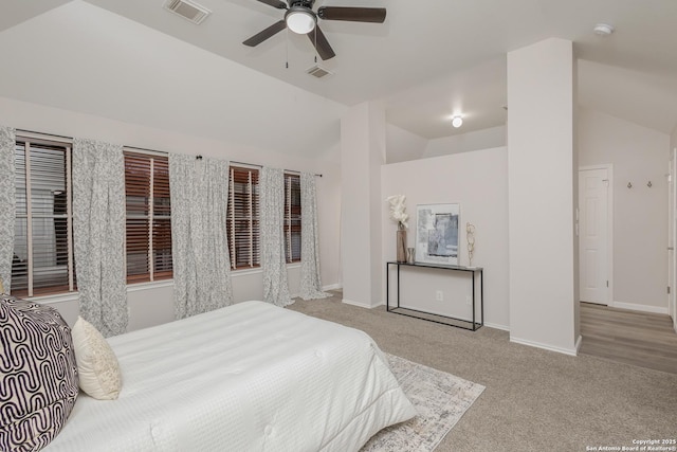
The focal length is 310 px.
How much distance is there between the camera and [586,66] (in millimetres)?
3369

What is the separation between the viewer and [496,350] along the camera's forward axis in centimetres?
317

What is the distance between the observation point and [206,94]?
12.5 feet

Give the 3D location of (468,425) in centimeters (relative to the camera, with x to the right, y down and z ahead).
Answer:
(84, 129, 202)

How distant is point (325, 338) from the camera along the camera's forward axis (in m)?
1.91

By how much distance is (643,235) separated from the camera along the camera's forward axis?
14.5ft

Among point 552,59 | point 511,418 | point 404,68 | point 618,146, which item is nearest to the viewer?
point 511,418

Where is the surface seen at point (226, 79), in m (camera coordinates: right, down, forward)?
(-1.33, -1.74, 3.72)

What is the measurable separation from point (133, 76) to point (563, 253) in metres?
4.70

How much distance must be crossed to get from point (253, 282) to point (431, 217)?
114 inches

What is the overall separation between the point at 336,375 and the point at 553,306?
2.60 meters

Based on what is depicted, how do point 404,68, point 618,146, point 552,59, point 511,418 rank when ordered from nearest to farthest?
1. point 511,418
2. point 552,59
3. point 404,68
4. point 618,146

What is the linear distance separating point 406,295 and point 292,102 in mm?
3312

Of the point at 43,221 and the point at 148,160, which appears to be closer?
the point at 43,221

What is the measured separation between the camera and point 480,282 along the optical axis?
13.1 feet

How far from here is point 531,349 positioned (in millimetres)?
3174

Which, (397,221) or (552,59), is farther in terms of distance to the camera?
(397,221)

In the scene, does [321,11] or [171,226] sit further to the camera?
[171,226]

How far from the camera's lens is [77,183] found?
330 cm

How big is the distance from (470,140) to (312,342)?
581 centimetres

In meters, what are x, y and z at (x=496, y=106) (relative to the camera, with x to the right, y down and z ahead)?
(2.46, -1.86, 4.86)

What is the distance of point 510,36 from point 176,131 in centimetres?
399

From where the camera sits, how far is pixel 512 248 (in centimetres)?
338
